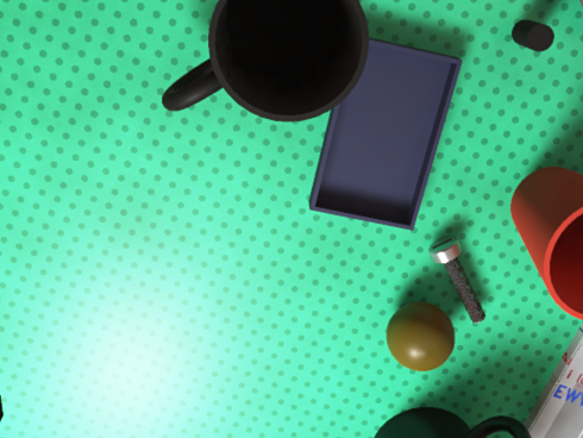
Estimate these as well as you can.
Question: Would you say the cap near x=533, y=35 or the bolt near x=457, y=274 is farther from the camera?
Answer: The bolt.

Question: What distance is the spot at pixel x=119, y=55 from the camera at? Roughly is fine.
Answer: 433 mm.

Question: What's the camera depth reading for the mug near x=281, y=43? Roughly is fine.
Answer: 429 mm.

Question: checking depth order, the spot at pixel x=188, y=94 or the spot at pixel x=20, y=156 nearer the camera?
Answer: The spot at pixel x=188, y=94.

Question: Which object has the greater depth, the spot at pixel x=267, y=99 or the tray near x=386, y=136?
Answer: The tray near x=386, y=136.

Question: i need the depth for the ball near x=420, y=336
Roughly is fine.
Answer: 456 mm.

